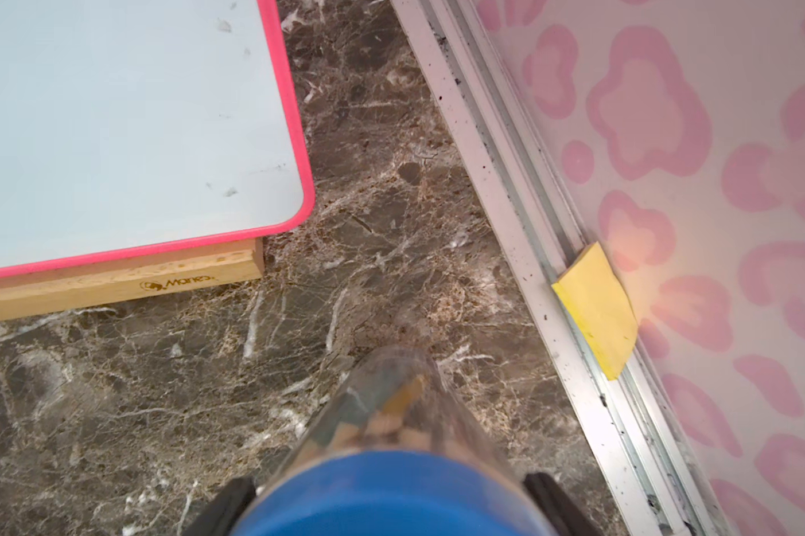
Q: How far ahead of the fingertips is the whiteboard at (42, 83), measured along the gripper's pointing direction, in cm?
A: 8.2 centimeters
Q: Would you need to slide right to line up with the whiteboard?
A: no
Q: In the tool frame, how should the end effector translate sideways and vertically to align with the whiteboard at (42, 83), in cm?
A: left: 11.6 centimeters, up: 8.5 centimeters
